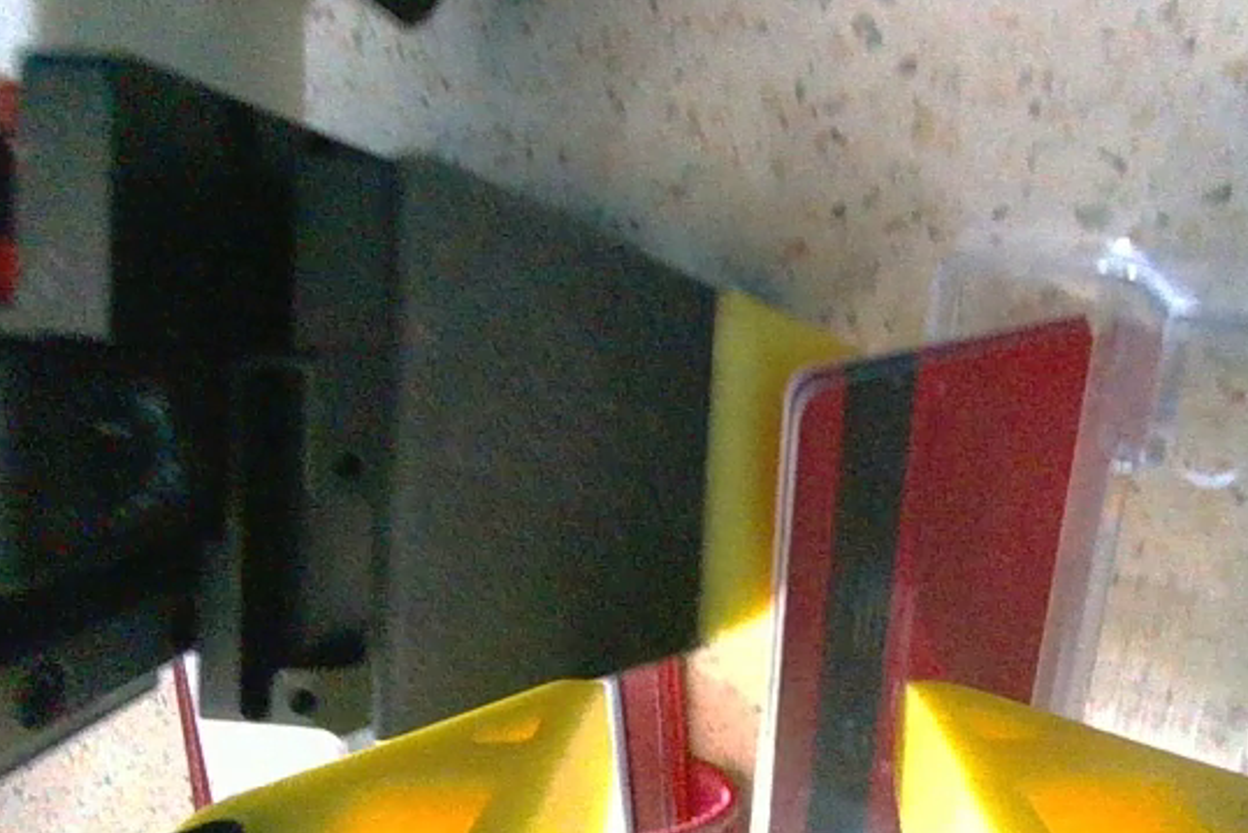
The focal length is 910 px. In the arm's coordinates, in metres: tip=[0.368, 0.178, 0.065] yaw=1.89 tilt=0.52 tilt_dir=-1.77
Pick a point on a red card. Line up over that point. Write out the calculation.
Red card: at (942, 520)
Going straight down, the gripper lands at: (906, 543)
Offset right in the image ≈ 0.015 m
Offset up in the image ≈ 0.019 m
Image right, in the arm's axes = (cos(yaw), sin(yaw)) = (cos(1.89), sin(1.89)) = (-0.314, 0.949)
Image up, in the arm's axes = (-sin(yaw), cos(yaw)) = (-0.949, -0.314)
Move = offset right × image right + offset up × image up = 0.015 × (-0.314, 0.949) + 0.019 × (-0.949, -0.314) = (-0.023, 0.008) m
New position = tip + move = (0.368, 0.178) + (-0.023, 0.008) = (0.345, 0.186) m
Distance to move = √((-0.023)² + 0.008²) = 0.024 m
Lined up already (within 0.02 m)? 0.024 ≥ 0.02, so no
